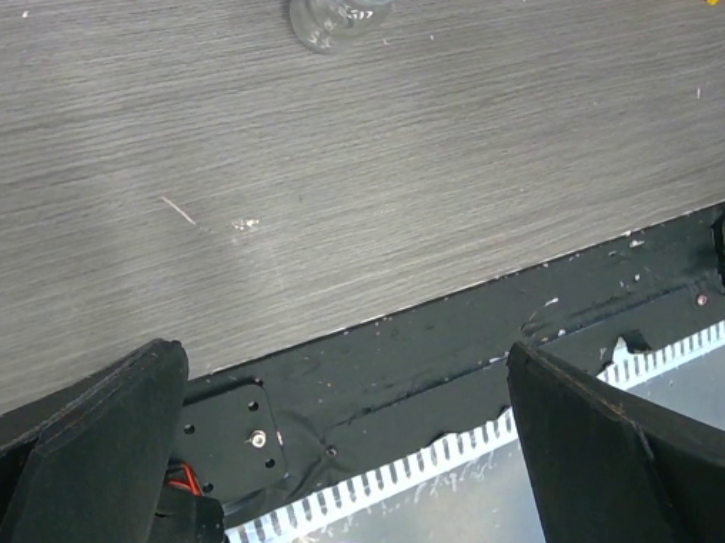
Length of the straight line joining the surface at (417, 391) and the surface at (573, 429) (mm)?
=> approximately 295 millimeters
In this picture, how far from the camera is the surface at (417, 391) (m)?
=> approximately 0.397 meters
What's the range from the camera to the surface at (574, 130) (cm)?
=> approximately 42.5 centimeters
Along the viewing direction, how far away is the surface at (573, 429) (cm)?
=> approximately 10.7 centimeters
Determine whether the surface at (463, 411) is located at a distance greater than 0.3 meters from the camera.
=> yes
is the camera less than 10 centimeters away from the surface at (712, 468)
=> yes
